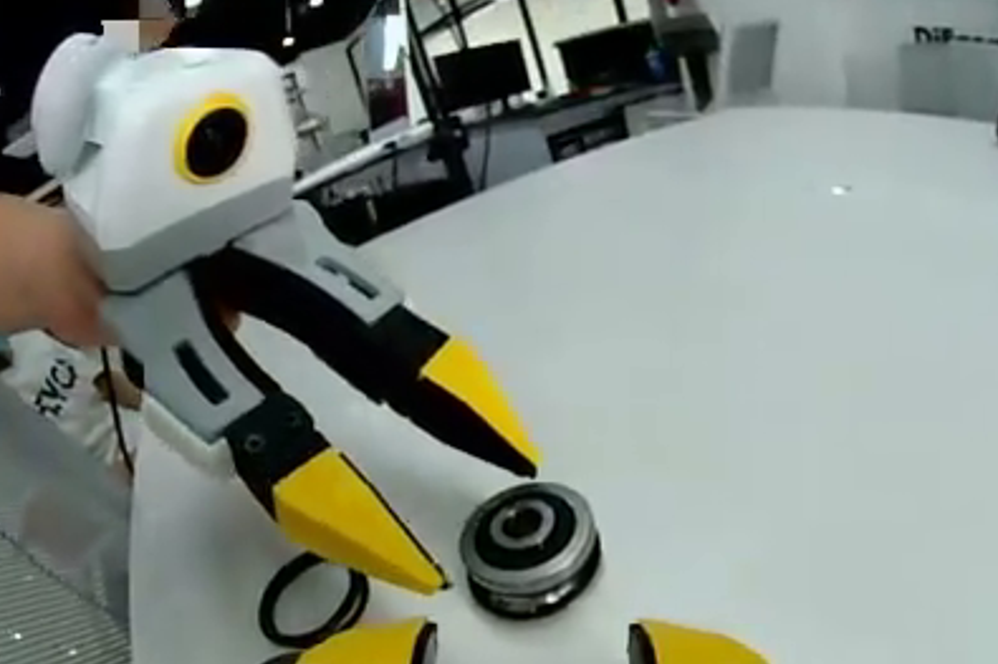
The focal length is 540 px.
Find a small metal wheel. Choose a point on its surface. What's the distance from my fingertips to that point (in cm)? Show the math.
Where the fingertips would meet: at (549, 603), depth ≈ 12.5 cm
Small metal wheel: at (531, 546), depth ≈ 14.7 cm
Forward = object depth − fingertip depth = 14.7 − 12.5 = 2.2 cm
Right of the fingertips ≈ -0.4 cm
Down from the fingertips ≈ -0.8 cm
Distance = √(forward² + right² + down²) = √(2.2² + (-0.4)² + (-0.8)²) = 2.4 cm
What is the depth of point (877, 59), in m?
1.599
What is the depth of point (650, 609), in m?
0.140
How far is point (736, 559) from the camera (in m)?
0.147
